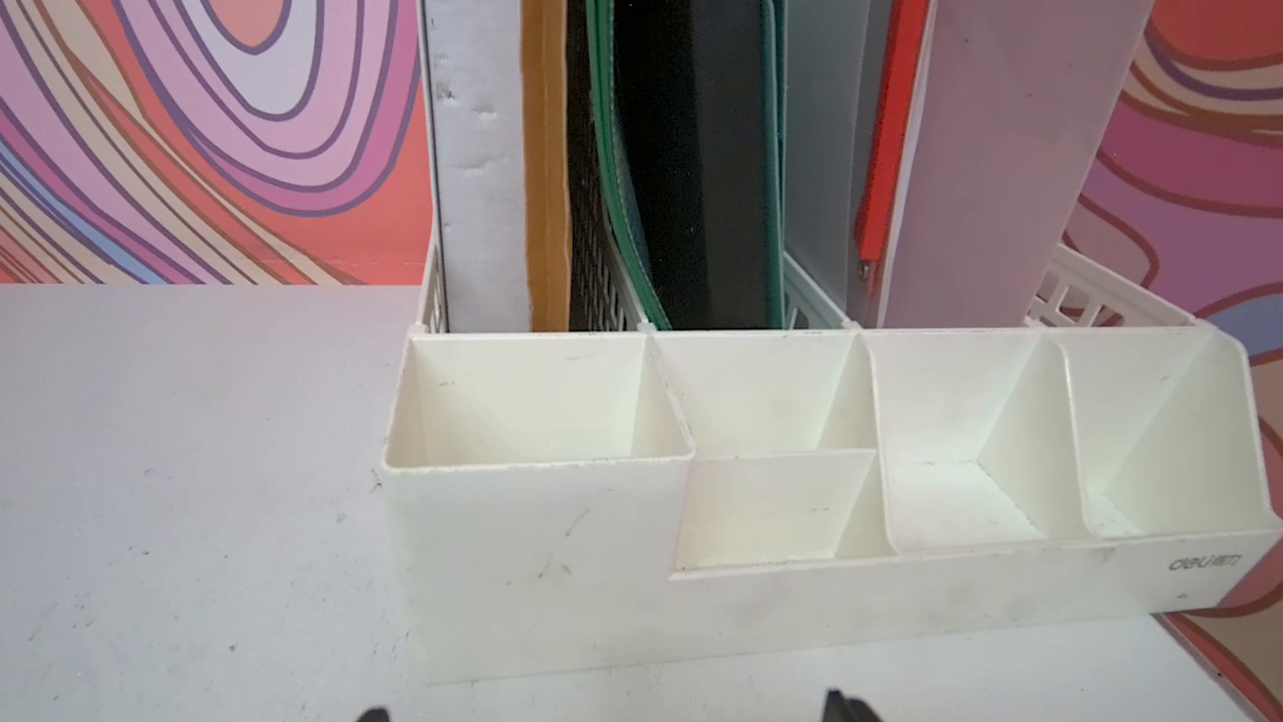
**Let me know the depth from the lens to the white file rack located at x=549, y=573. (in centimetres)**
Close to 18.9 centimetres.

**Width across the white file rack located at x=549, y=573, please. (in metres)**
Something like 0.112 metres.

